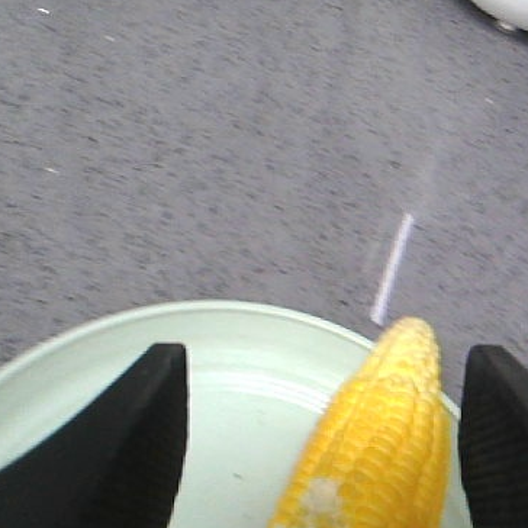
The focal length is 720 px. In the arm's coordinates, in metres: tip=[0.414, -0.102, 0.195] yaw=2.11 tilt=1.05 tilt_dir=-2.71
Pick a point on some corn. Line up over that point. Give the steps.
Corn: at (356, 520)
Spot straight below the gripper: (273, 519)
Error right in the picture ≈ 0.019 m
Error up in the picture ≈ 0.000 m
Picture right, in the arm's axes = (cos(yaw), sin(yaw)) = (cos(2.11), sin(2.11)) = (-0.513, 0.858)
Picture up, in the arm's axes = (-sin(yaw), cos(yaw)) = (-0.858, -0.513)
Move = error right × picture right + error up × picture up = 0.019 × (-0.513, 0.858) + 0.000 × (-0.858, -0.513) = (-0.010, 0.016) m
New position = tip + move = (0.414, -0.102) + (-0.010, 0.016) = (0.404, -0.086) m
Length of the move = √((-0.010)² + 0.016²) = 0.019 m
Lined up to begin with (within 0.02 m)? 0.019 < 0.02, so yes
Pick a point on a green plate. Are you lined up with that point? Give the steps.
Green plate: at (269, 364)
Spot straight below the gripper: (273, 519)
Error right in the picture ≈ 0.002 m
Error up in the picture ≈ 0.063 m
Picture right, in the arm's axes = (cos(yaw), sin(yaw)) = (cos(2.11), sin(2.11)) = (-0.513, 0.858)
Picture up, in the arm's axes = (-sin(yaw), cos(yaw)) = (-0.858, -0.513)
Move = error right × picture right + error up × picture up = 0.002 × (-0.513, 0.858) + 0.063 × (-0.858, -0.513) = (-0.055, -0.031) m
New position = tip + move = (0.414, -0.102) + (-0.055, -0.031) = (0.359, -0.133) m
Length of the move = √((-0.055)² + (-0.031)²) = 0.063 m
Lined up (within 0.02 m)? 0.063 ≥ 0.02, so no
